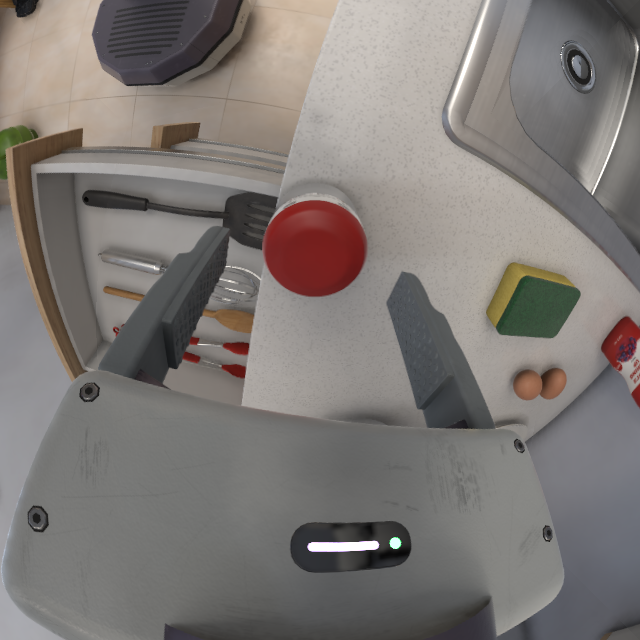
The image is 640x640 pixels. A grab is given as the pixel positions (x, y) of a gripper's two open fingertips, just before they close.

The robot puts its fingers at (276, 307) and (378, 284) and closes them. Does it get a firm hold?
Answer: No

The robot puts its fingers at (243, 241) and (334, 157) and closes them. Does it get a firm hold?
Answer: No

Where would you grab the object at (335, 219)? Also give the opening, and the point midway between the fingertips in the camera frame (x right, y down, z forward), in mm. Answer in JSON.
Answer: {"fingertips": [[250, 235], [379, 237]], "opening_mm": 83, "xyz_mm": [-3, -54, 177]}

